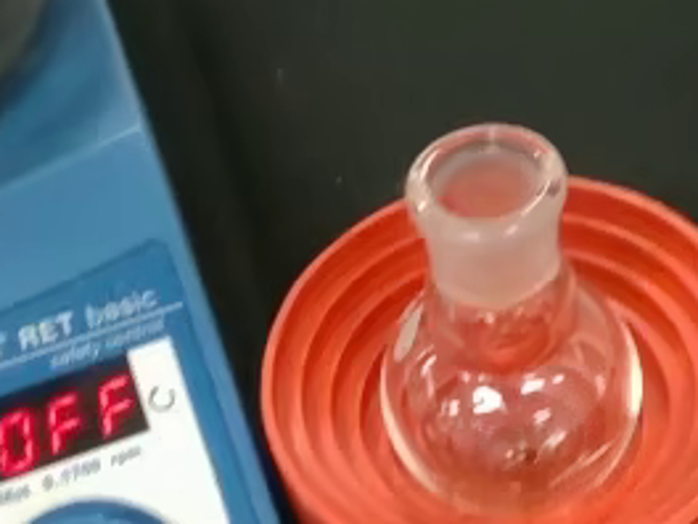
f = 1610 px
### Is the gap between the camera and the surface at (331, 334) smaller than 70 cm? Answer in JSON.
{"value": true}

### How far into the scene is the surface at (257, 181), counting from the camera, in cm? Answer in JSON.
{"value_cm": 40.5}

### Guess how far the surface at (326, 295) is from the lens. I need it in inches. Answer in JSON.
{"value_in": 12.6}

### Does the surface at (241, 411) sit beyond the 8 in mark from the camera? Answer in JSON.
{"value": true}

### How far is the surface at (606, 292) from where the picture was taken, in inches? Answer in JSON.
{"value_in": 12.7}

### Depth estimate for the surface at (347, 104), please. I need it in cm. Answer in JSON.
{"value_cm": 41.9}

